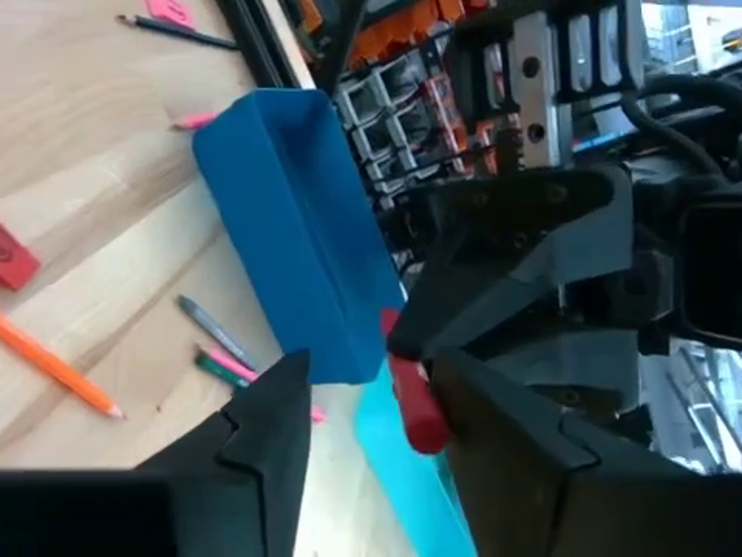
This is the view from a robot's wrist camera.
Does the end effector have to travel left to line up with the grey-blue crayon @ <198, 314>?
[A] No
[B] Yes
B
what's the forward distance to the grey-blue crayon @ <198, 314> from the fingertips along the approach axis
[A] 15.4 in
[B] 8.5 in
B
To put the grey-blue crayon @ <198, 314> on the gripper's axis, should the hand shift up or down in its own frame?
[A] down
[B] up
A
